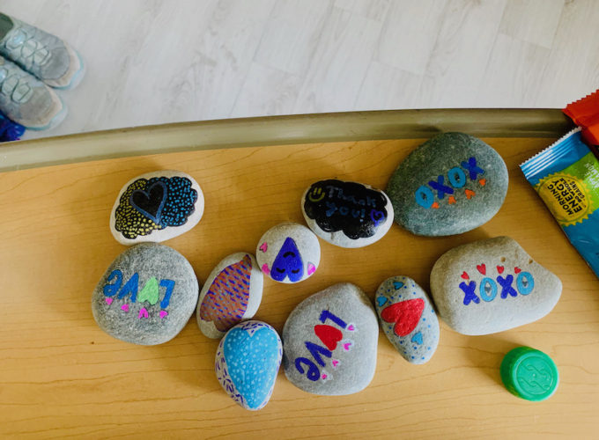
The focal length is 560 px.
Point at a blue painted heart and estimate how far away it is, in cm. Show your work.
Pixel: (253, 363)
Endpoints: (249, 331), (256, 408)
Size in pixels = sqrt((256 - 249)**2 + (408 - 331)**2) = 77 px
Real size ~ 4.4 cm
Distance from the camera = focal length * real size / size in pixels = 560 * 4.4 / 77 = 32.0 cm
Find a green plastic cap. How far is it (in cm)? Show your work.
Pixel: (529, 374)
Endpoints: (503, 358), (556, 389)
Size in pixels = sqrt((556 - 503)**2 + (389 - 358)**2) = 61 px
Real size ~ 3.6 cm
Distance from the camera = focal length * real size / size in pixels = 560 * 3.6 / 61 = 33.0 cm
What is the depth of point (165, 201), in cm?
33.3
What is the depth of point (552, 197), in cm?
33.7
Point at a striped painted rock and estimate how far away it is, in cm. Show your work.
Pixel: (230, 295)
Endpoints: (206, 335), (253, 255)
Size in pixels = sqrt((253 - 206)**2 + (335 - 255)**2) = 93 px
Real size ~ 5.5 cm
Distance from the camera = focal length * real size / size in pixels = 560 * 5.5 / 93 = 33.1 cm
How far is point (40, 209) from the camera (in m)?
0.344
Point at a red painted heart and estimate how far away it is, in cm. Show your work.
Pixel: (403, 315)
Endpoints: (385, 321), (424, 304)
Size in pixels = sqrt((424 - 385)**2 + (321 - 304)**2) = 43 px
Real size ~ 2.5 cm
Distance from the camera = focal length * real size / size in pixels = 560 * 2.5 / 43 = 32.6 cm
